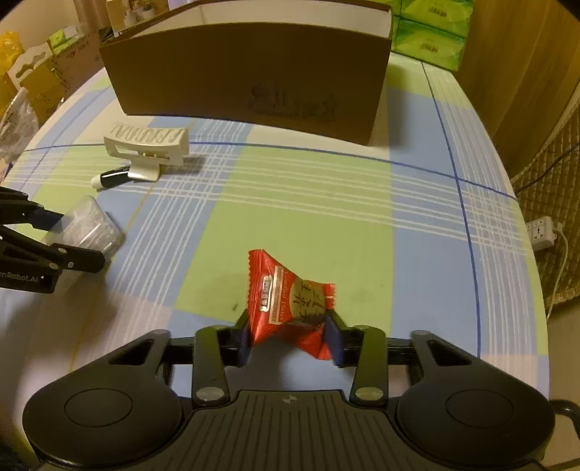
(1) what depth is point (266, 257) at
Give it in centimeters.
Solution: The camera is 12.4cm from point (266, 257).
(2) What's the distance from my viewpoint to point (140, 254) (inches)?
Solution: The depth is 7.8in.
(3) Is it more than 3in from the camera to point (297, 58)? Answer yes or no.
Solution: yes
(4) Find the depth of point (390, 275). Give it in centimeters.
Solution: Point (390, 275) sits about 18.7cm away.
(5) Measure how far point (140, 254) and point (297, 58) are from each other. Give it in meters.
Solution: Roughly 0.210m.
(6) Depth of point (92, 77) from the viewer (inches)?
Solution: 16.4in, roughly.
